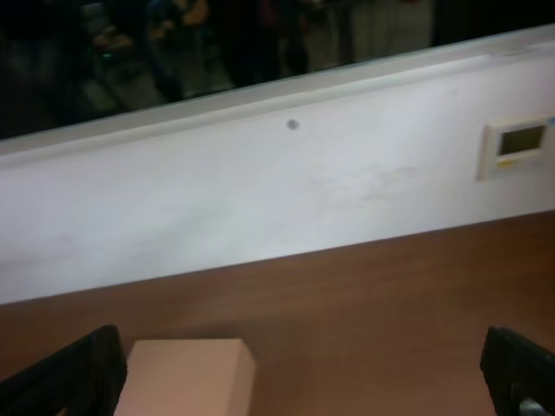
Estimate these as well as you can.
Query: Say the depth of pixel (5, 185).
Result: 0.74 m
Query: Say the depth of pixel (489, 141).
Result: 0.66 m
Query: Say the depth of pixel (14, 191).
Result: 0.75 m
Query: Say the depth of pixel (4, 184).
Result: 0.74 m
Query: Say the depth of pixel (180, 336).
Result: 0.79 m
